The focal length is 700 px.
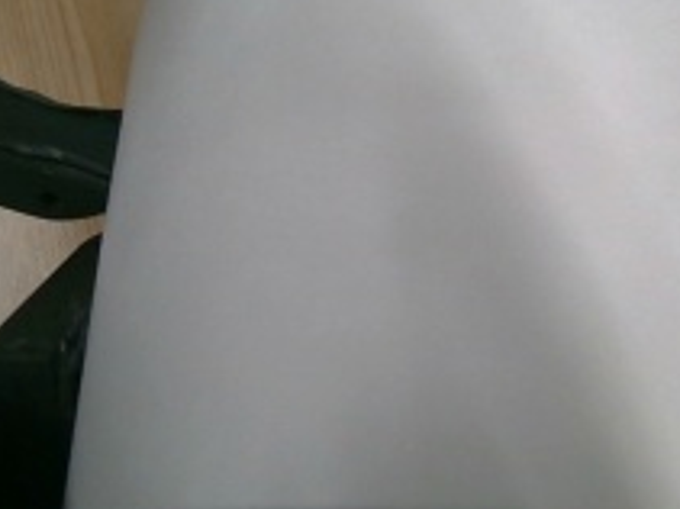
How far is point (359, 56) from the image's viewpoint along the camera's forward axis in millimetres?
65

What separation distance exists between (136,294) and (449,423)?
0.032 m

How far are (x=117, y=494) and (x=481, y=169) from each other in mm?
44

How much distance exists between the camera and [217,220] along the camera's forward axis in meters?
0.066

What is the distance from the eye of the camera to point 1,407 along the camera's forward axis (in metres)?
0.077

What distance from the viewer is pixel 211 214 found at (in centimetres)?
6.6

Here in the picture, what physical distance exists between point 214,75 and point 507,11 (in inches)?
1.15

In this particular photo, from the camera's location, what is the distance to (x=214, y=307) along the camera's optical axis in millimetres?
64

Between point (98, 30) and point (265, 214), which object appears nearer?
point (265, 214)

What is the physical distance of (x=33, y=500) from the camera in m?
0.080

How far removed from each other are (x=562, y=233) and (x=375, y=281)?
1.7 cm

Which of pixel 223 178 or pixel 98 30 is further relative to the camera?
pixel 98 30

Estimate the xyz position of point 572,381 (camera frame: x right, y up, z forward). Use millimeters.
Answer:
(19, -11, 58)

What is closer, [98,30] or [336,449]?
[336,449]

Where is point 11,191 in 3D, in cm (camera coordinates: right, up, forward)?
(-4.8, 0.9, 10.3)

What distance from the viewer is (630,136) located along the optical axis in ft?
0.210

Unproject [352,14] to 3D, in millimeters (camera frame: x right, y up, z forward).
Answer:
(1, 23, 66)

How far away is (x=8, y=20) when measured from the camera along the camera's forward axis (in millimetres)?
191

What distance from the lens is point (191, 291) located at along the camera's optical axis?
0.065 metres
